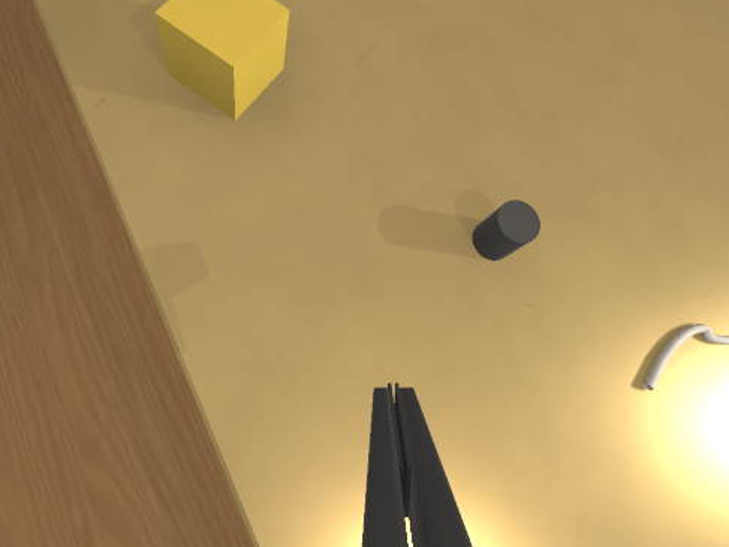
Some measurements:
- Find the depth of the cap @ column 506, row 230.
Options: 9.4 in | 15.3 in
- 9.4 in
- Distance of the cap @ column 506, row 230 relative to the block @ column 223, row 38?
Options: 6.2 in | 13.1 in
- 6.2 in
- What depth does the camera see the block @ column 223, row 38 at?
Options: 8.6 in | 13.0 in
- 8.6 in
- So how far away from us is the point at column 110, row 477 in this picture?
Options: 21.5 in | 12.1 in | 38.1 in | 6.8 in
- 38.1 in
